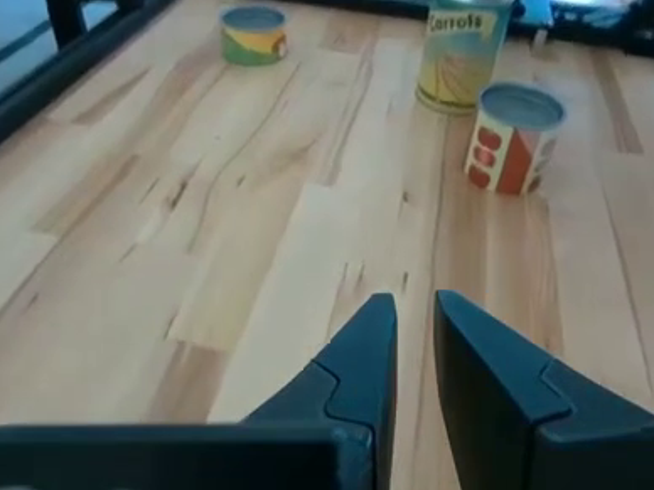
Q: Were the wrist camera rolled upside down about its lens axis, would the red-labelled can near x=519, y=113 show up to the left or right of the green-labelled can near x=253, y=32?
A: left
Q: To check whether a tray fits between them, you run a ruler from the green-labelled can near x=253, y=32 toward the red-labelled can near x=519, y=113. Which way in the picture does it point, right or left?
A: right
